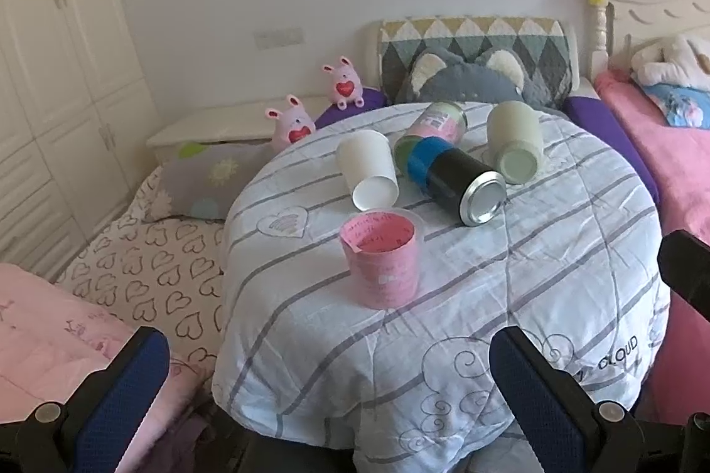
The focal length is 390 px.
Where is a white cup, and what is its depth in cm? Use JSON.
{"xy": [367, 176], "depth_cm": 42.0}
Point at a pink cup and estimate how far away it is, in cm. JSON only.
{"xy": [384, 259], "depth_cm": 29.2}
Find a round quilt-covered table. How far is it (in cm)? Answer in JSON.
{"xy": [555, 270], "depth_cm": 31.1}
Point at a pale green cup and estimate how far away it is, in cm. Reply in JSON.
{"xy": [515, 142], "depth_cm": 41.3}
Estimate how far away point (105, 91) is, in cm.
178.5
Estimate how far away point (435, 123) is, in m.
0.48
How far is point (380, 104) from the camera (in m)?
1.23
